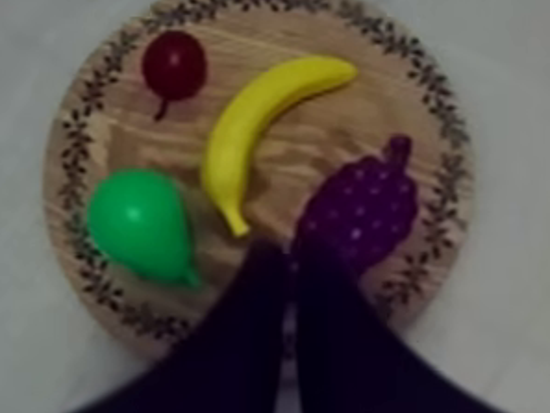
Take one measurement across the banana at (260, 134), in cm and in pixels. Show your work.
True size ≈ 12.6 cm
Edges: (213, 204), (314, 55)
Size in pixels = √((314 − 213)² + (204 − 55)²) = 180 px
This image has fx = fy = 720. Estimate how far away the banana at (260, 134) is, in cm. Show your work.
Distance = focal length × true size ÷ size in pixels = 720 × 12.6 ÷ 180 = 50.4 cm
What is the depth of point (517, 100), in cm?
54.2
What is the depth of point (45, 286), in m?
0.47
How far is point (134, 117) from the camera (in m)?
0.52
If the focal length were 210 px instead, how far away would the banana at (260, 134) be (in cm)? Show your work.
Distance = focal length × true size ÷ size in pixels = 210 × 12.6 ÷ 180 = 14.7 cm
